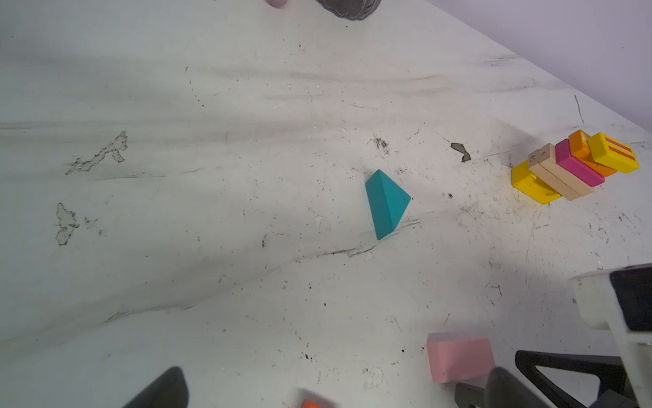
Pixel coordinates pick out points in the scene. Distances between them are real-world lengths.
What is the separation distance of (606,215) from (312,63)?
1.631 feet

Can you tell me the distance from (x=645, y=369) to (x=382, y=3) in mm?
473

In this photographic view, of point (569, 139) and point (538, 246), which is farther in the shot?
point (538, 246)

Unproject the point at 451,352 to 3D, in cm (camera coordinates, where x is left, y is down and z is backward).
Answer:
(-10.8, 11.9, -24.7)

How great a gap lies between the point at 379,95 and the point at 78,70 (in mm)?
287

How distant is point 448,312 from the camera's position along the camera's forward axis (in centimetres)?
28.0

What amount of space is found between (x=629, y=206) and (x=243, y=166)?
2.077 feet

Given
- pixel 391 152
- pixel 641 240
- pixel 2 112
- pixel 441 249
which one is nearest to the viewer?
pixel 2 112

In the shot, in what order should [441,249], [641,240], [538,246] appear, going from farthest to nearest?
[641,240] > [538,246] > [441,249]

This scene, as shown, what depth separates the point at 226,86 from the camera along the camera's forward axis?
295mm

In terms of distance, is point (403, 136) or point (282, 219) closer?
point (282, 219)

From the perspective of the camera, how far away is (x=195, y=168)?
0.25m

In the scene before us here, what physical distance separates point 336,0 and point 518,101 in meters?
0.33

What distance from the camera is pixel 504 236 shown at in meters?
0.35

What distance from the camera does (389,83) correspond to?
384 mm

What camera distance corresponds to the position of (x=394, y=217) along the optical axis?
0.27m

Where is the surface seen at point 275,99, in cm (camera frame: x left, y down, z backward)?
(5.0, -9.7, -30.9)

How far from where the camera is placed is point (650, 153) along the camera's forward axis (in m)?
0.61

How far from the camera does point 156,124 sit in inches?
10.08

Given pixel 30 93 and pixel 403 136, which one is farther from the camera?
pixel 403 136

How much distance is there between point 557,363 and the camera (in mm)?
229

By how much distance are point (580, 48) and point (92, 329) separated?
79.0 cm

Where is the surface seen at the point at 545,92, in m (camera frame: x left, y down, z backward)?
(-0.402, -0.189, -0.534)
